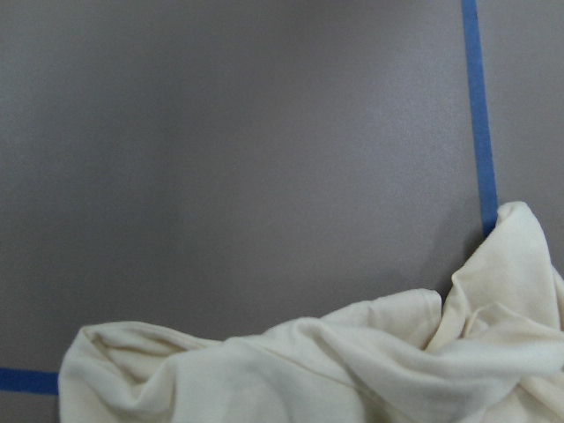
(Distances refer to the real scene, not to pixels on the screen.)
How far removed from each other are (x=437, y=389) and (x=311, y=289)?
73mm

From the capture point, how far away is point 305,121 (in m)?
0.24

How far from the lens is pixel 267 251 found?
218 mm

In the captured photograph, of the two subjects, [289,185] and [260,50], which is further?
[260,50]

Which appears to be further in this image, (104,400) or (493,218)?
(493,218)

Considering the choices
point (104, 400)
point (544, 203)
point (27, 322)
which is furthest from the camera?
point (544, 203)

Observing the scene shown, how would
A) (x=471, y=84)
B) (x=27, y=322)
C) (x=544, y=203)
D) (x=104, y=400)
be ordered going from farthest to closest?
(x=471, y=84), (x=544, y=203), (x=27, y=322), (x=104, y=400)

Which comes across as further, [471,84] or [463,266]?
[471,84]

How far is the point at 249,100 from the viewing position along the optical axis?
24.7 centimetres

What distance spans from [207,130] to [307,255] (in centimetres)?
9.4

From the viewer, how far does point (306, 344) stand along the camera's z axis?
0.19 m

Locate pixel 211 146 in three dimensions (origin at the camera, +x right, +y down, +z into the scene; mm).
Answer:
(-41, -37, 237)

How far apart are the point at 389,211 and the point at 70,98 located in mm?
201

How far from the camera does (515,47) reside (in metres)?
0.26

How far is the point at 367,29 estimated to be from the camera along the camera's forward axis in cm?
26.4

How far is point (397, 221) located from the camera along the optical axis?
8.82 inches

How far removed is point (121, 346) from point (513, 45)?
29.1 cm

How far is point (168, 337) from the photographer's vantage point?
7.68 inches

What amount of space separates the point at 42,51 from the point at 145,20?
6.7 centimetres

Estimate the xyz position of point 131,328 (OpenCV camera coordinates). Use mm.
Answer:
(-73, 57, 196)

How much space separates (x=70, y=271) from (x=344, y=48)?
20.8 centimetres

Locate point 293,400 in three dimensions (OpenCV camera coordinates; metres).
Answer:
(0.005, 0.086, 0.183)

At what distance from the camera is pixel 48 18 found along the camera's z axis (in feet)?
0.87
